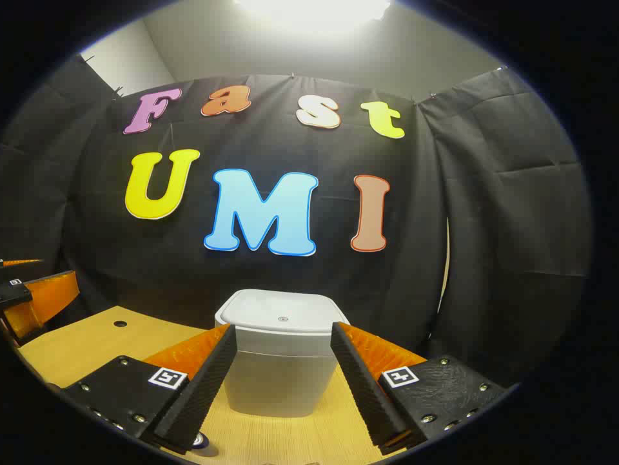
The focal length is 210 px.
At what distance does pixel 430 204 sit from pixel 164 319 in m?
1.162

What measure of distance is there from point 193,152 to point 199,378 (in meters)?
0.762

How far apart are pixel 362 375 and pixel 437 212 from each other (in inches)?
31.92

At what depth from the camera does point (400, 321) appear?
2.301ft

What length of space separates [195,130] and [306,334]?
2.710ft

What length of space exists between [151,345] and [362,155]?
3.280 feet

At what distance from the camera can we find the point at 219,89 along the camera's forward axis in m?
0.651

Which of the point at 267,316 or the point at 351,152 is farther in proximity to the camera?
the point at 351,152

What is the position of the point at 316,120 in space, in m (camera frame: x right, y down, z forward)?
(0.040, -0.499, 0.702)

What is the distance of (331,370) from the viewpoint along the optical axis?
0.244 meters

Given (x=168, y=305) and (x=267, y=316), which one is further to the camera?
(x=168, y=305)

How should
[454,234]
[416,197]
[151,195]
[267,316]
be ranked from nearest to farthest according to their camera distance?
[267,316], [151,195], [454,234], [416,197]

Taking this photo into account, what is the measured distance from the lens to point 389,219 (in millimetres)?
719

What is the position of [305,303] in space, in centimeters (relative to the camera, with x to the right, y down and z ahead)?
(-0.4, 14.7, 35.5)

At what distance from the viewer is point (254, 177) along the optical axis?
624mm

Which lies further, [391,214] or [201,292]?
[391,214]

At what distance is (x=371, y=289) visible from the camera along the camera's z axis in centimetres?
70.8

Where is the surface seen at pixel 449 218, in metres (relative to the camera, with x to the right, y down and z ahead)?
(0.551, -0.065, 0.668)

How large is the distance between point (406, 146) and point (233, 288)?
3.070 ft

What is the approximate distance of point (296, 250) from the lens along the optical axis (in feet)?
2.019

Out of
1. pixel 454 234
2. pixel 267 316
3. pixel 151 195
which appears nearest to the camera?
pixel 267 316

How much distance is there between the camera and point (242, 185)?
606 mm

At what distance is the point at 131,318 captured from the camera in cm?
49.1
